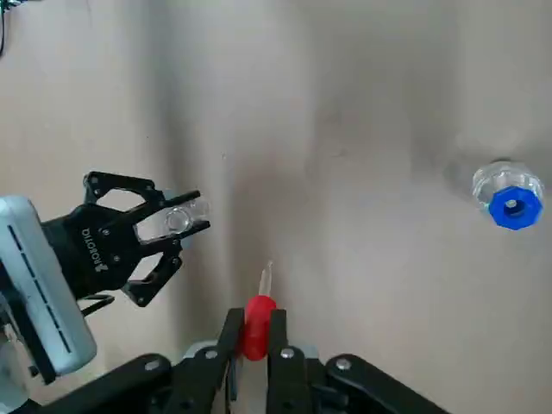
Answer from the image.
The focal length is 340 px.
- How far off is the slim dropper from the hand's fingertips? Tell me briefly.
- Distance from the fingertips to the slim dropper: 0.6 inches.
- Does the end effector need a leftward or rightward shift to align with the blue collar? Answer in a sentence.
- To grasp the blue collar, the jaws have to slide right.
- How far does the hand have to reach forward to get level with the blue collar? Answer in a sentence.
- The blue collar lies ahead of the gripper tips, along the gripper axis, by 5.2 inches.
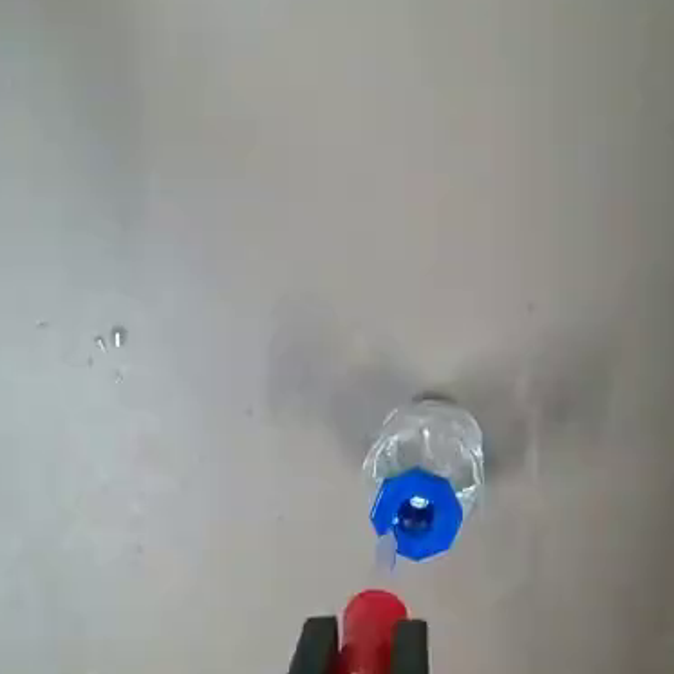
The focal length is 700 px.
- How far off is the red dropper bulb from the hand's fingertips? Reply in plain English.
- Distance from the fingertips to the red dropper bulb: 0.5 inches.
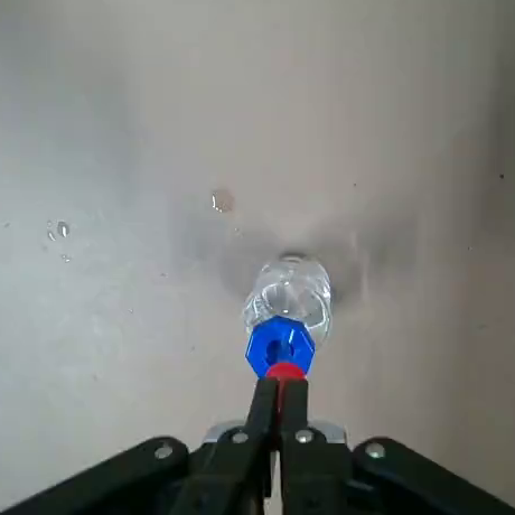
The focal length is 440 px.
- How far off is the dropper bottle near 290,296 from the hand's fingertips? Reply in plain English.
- Distance from the fingertips to the dropper bottle near 290,296: 4.4 inches.
